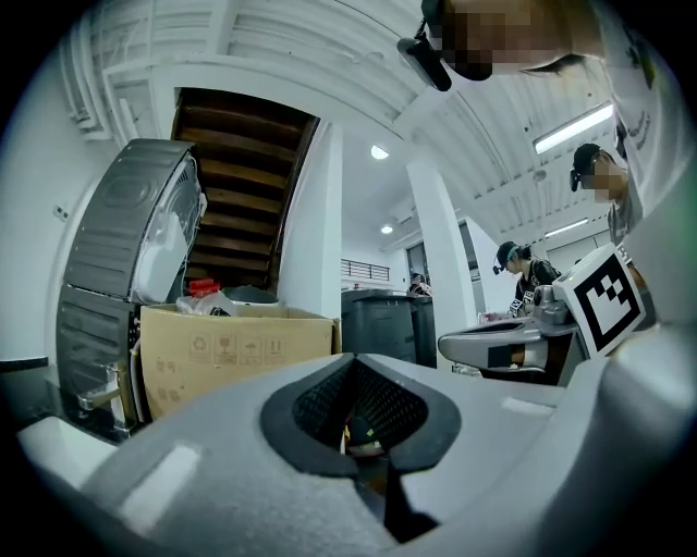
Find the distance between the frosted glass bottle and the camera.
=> not visible
